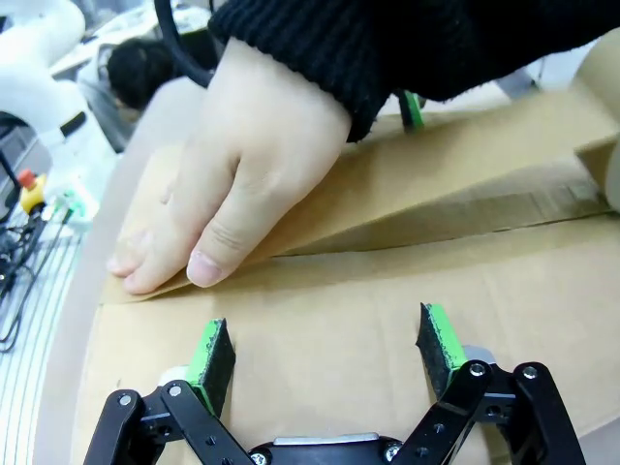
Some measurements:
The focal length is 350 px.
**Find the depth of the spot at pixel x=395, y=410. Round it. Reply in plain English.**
The spot at pixel x=395, y=410 sits 13 centimeters from the camera.

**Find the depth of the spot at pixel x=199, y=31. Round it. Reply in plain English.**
The spot at pixel x=199, y=31 sits 122 centimeters from the camera.

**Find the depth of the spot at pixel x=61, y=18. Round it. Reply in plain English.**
The spot at pixel x=61, y=18 sits 38 centimeters from the camera.

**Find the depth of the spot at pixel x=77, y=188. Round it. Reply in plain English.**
The spot at pixel x=77, y=188 sits 52 centimeters from the camera.

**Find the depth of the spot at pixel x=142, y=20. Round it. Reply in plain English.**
The spot at pixel x=142, y=20 sits 133 centimeters from the camera.

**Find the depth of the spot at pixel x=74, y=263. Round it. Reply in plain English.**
The spot at pixel x=74, y=263 sits 52 centimeters from the camera.

